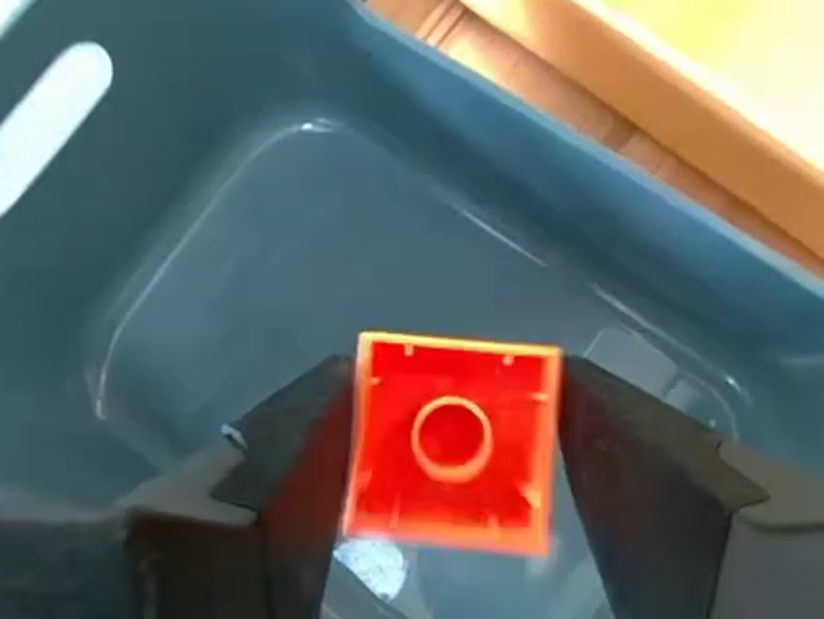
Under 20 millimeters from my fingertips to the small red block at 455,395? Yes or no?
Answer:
yes
